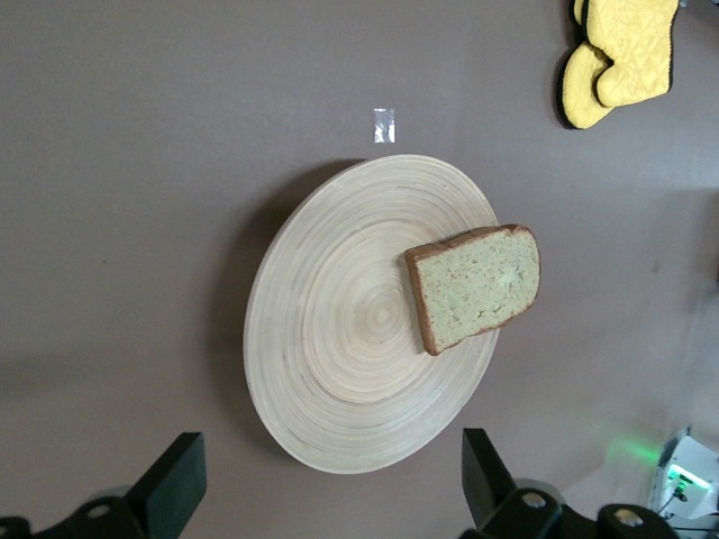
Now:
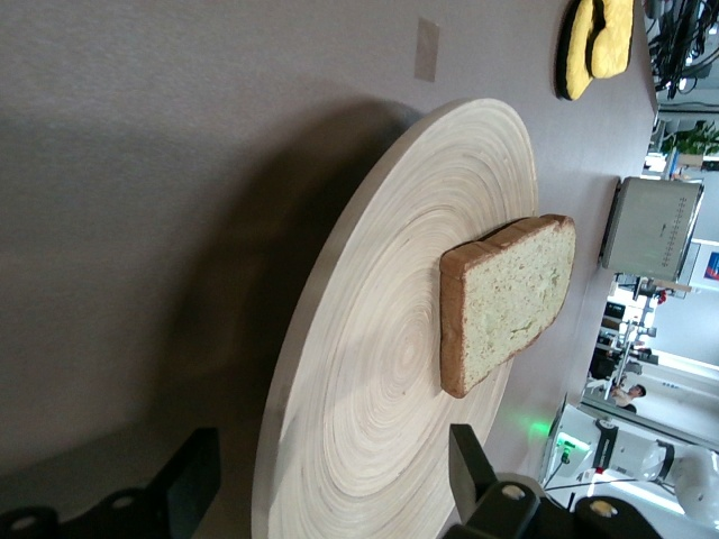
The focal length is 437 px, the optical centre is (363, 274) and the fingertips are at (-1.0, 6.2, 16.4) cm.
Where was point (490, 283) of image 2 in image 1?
[444, 271]
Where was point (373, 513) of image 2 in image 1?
[355, 415]
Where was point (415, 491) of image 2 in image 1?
[399, 415]
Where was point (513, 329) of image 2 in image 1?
[480, 310]
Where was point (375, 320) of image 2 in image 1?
[343, 286]
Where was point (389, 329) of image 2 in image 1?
[358, 295]
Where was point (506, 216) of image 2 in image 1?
[466, 225]
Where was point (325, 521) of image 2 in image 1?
[307, 398]
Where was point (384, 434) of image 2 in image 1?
[364, 366]
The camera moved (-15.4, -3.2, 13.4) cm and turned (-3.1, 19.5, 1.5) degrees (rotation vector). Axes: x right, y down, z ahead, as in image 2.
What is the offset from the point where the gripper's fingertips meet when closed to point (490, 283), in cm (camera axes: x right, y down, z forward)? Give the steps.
Match in image 1: (444, 271)
Lens distortion: small
With the camera's turn undone = (444, 271) rotated by (3.1, -19.5, -1.5) degrees = (293, 247)
Disparity in x = 293 − 490 = -197 px
Pixels from centre = 293 − 363 = -70 px
Depth = (focal length × move right − pixels from centre × move ahead) / disparity = (437 × (-15.4) − (-70) × 13.4) / (-197) = (-6729.8 − (-938)) / (-197) = -5791.8 / (-197) = 29.4 cm
Right of the camera = (x − centre x) × depth / focal length = (490 − 363) × 29.4 / 437 = 8.5 cm
Down from the camera = (y − centre y) × depth / focal length = (283 − 274) × 29.4 / 437 = 0.6 cm
From the fingertips = (right, down, depth) − fingertips = (8.5, 0.6, 29.4) − (-1.0, 6.2, 16.4) = (9.5, -5.6, 13.0) cm
Between the fingers? no
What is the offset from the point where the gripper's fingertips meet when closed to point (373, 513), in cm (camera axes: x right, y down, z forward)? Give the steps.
Match in image 1: (355, 415)
Lens distortion: small
With the camera's turn undone = (355, 415) rotated by (3.1, -19.5, -1.5) degrees = (204, 400)
Disparity in x = 204 − 373 = -169 px
Pixels from centre = 204 − 363 = -159 px
Depth = (focal length × move right − pixels from centre × move ahead) / disparity = (437 × (-15.4) − (-159) × 13.4) / (-169) = (-6729.8 − (-2130.6)) / (-169) = -4599.2 / (-169) = 27.2 cm
Right of the camera ≈ 0.7 cm
Down from the camera ≈ 15.1 cm
From the fingertips = (right, down, depth) − fingertips = (0.7, 15.1, 27.2) − (-1.0, 6.2, 16.4) = (1.7, 8.9, 10.8) cm
Between the fingers? no
